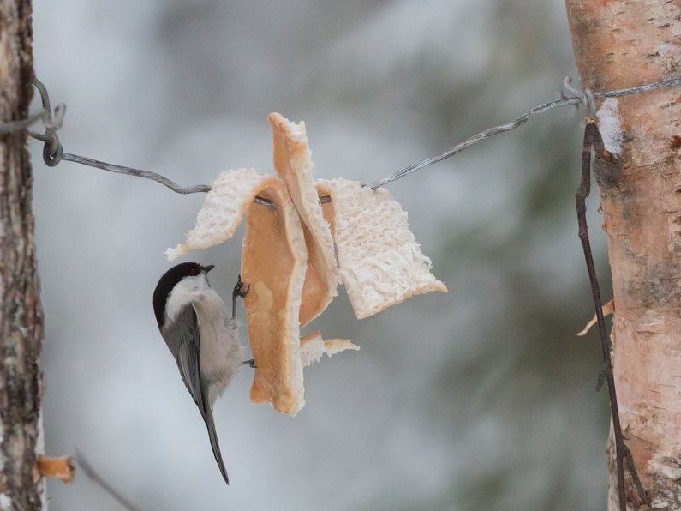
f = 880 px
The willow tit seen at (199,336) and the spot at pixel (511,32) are 36.6 cm apart.
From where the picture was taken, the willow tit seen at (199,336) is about 55.5 cm away.
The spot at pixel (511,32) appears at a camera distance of 70.1 cm.
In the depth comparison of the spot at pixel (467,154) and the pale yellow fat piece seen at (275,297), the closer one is the pale yellow fat piece seen at (275,297).
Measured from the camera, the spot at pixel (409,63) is 70.1 cm away.
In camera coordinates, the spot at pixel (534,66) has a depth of 70.7 cm.
